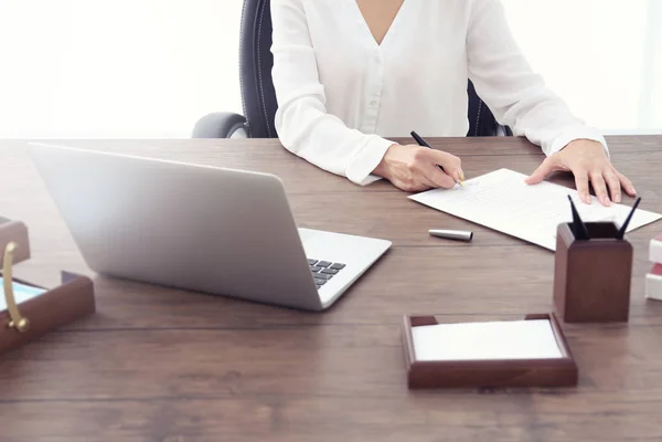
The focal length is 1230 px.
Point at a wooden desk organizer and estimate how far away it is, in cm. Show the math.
Pixel: (488, 367)
Opposite edges: (406, 360), (576, 369)
Size in pixels = sqrt((576 - 406)^2 + (369 - 360)^2) = 170 px
Actual size ≈ 14.9 cm
Distance from the camera = focal length * actual size / size in pixels = 1230 * 14.9 / 170 = 107.8 cm
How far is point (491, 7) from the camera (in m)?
2.122
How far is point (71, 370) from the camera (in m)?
1.116
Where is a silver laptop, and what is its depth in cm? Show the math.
Pixel: (200, 229)
Opposite edges: (38, 169), (359, 275)
Size in pixels = sqrt((359 - 38)^2 + (275 - 169)^2) = 338 px
Actual size ≈ 33.4 cm
Distance from the camera = focal length * actual size / size in pixels = 1230 * 33.4 / 338 = 121.5 cm
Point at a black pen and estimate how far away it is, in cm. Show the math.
Pixel: (426, 145)
Opposite edges: (412, 130), (463, 186)
Size in pixels = sqrt((463 - 412)^2 + (186 - 130)^2) = 76 px
Actual size ≈ 10.9 cm
Distance from the camera = focal length * actual size / size in pixels = 1230 * 10.9 / 76 = 176.4 cm
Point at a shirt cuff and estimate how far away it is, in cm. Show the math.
Pixel: (576, 136)
Opposite edges: (552, 143), (602, 136)
Size in pixels = sqrt((602 - 552)^2 + (143 - 136)^2) = 50 px
Actual size ≈ 7.3 cm
Distance from the camera = focal length * actual size / size in pixels = 1230 * 7.3 / 50 = 179.6 cm
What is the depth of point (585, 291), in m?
1.187
